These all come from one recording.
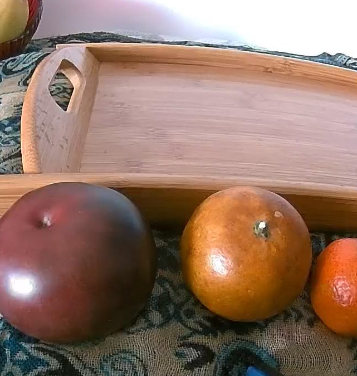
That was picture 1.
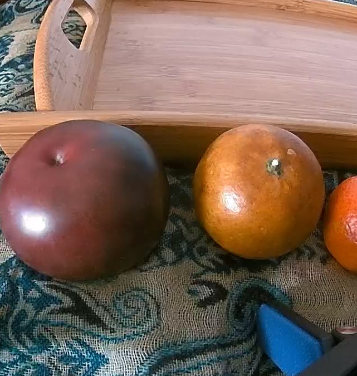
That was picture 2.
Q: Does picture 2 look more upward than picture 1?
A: no
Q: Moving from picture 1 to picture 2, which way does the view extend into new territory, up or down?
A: down
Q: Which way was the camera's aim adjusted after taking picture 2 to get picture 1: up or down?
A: up
